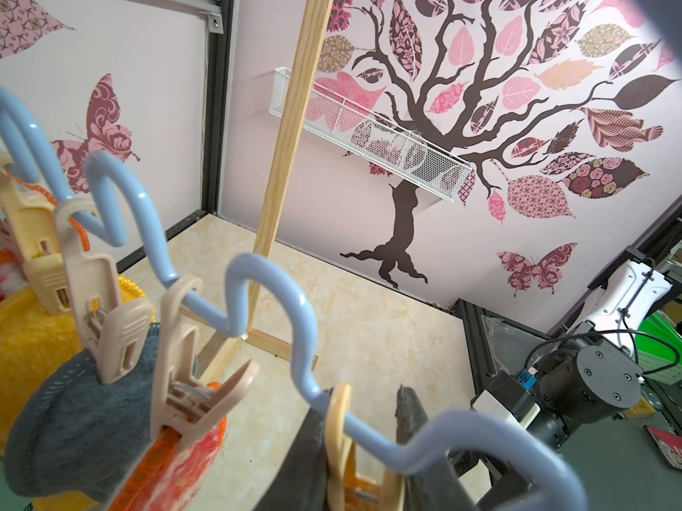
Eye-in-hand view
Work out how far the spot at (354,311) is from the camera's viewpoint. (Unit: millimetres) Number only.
651
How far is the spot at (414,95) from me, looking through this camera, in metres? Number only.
0.577
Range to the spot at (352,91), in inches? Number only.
23.8
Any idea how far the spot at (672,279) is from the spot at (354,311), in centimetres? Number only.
53.3
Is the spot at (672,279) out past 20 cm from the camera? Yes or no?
Yes.
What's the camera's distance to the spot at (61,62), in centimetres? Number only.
38.5
